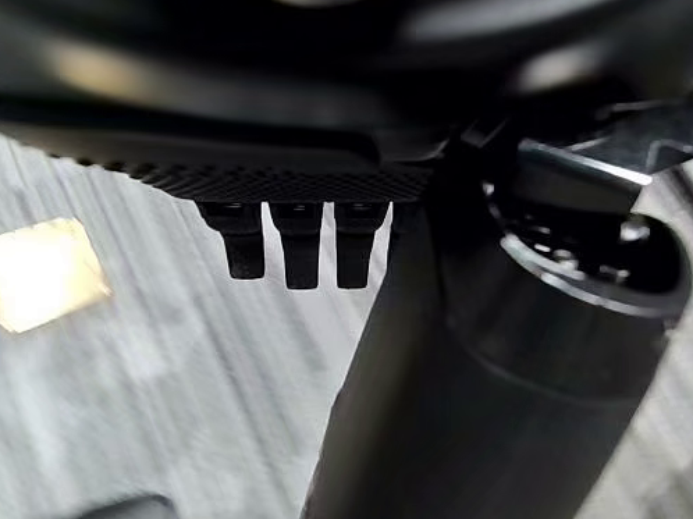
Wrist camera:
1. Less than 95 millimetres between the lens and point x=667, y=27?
yes
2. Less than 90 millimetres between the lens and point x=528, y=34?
yes
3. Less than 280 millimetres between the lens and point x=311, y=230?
yes
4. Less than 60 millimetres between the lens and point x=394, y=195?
no
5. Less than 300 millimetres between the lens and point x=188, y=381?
no
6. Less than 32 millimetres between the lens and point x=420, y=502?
no
